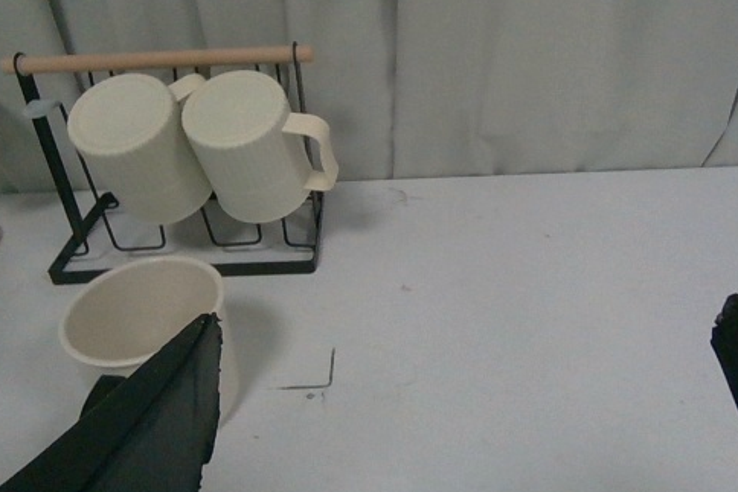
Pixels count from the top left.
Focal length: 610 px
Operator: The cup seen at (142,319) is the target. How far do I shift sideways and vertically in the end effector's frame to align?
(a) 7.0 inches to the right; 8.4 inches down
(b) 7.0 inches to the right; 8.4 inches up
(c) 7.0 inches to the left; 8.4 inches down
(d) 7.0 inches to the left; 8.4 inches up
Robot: c
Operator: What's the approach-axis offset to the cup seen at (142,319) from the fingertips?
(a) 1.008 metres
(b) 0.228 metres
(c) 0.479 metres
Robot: b
